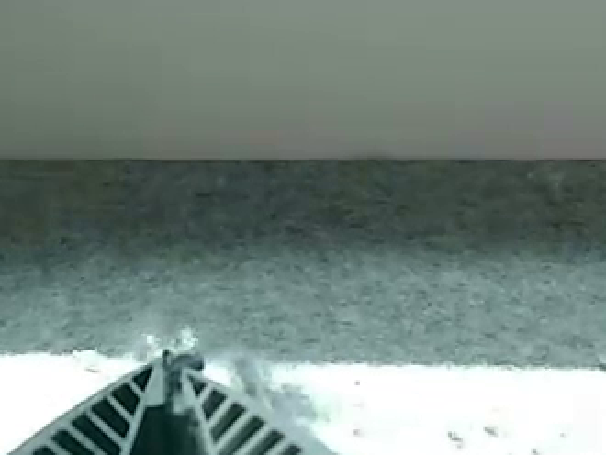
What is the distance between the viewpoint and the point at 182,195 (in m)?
0.445

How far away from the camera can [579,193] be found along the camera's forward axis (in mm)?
448

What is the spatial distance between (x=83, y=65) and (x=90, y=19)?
27 mm

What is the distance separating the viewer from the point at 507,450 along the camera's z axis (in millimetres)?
294

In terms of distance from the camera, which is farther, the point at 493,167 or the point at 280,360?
the point at 493,167

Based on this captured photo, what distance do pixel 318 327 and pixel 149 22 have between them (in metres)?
0.199

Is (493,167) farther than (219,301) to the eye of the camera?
Yes

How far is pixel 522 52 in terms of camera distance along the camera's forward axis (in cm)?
45.1

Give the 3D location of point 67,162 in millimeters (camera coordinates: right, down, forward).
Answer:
(-139, -39, 478)

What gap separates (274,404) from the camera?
309mm

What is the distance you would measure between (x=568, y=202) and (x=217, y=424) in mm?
359

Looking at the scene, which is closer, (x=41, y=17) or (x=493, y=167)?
(x=41, y=17)

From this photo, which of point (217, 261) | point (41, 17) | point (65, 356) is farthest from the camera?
point (41, 17)

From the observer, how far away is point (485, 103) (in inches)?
18.36

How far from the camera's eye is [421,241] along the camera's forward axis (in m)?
0.408

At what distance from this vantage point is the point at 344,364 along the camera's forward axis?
0.331m

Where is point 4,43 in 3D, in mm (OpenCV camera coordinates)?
(-165, -102, 448)

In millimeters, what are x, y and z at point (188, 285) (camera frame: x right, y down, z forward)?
(-52, 26, 374)

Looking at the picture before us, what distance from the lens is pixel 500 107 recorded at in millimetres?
468

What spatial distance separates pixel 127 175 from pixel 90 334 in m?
0.144

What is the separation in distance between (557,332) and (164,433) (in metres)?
0.259

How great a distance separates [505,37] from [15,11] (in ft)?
0.854

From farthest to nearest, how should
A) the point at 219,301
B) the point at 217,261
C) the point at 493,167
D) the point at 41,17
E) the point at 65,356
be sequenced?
1. the point at 493,167
2. the point at 41,17
3. the point at 217,261
4. the point at 219,301
5. the point at 65,356
